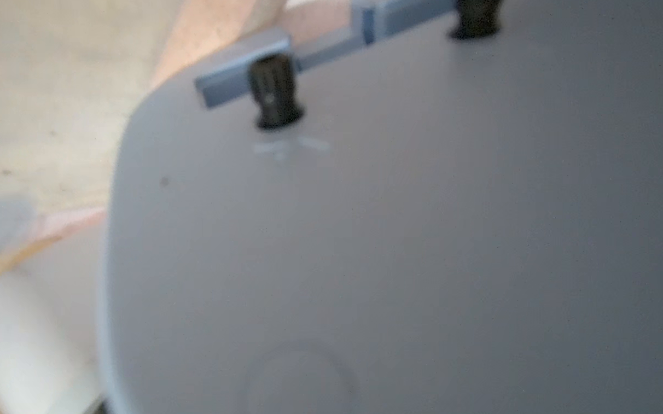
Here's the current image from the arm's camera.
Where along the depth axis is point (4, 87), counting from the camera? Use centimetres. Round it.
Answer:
5 centimeters
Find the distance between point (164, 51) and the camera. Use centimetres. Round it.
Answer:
6 centimeters
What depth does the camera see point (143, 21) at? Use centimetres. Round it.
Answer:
6 centimeters
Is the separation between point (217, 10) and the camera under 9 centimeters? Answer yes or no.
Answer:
Yes
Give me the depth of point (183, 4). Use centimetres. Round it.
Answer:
6 centimeters
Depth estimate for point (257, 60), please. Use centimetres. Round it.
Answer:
6 centimeters
